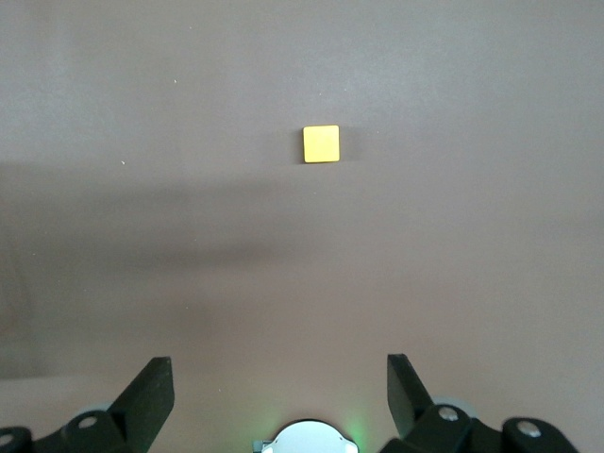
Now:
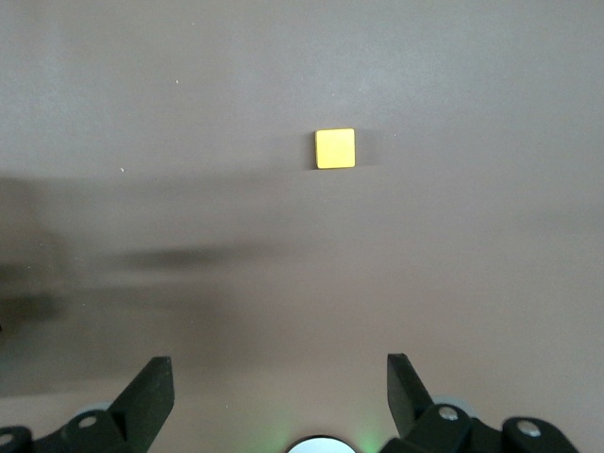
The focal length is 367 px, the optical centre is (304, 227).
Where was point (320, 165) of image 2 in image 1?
[307, 159]
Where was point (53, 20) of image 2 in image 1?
[61, 23]
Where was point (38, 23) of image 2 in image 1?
[47, 26]
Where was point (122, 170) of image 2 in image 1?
[123, 163]
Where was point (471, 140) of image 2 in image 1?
[449, 137]
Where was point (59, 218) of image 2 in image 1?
[64, 208]
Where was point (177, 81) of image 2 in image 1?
[175, 80]
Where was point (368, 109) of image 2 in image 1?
[353, 108]
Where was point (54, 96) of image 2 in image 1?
[60, 94]
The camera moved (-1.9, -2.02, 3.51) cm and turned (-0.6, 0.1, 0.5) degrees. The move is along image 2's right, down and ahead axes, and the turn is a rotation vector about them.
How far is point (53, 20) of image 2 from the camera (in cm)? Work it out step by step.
Match in image 1: (61, 23)
Lens distortion: small
With the camera's turn undone = (61, 23) rotated by (0.6, -0.1, -0.5) degrees = (57, 20)
Shift in x = 57 - 53 = 4 px, too small to triangulate
Estimated depth ≈ 47.7 cm
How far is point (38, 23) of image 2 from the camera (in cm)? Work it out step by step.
Match in image 1: (47, 26)
Lens distortion: small
With the camera's turn undone = (47, 26) rotated by (0.6, -0.1, -0.5) degrees = (43, 23)
Shift in x = 43 - 38 = 5 px, too small to triangulate
Estimated depth ≈ 47.8 cm
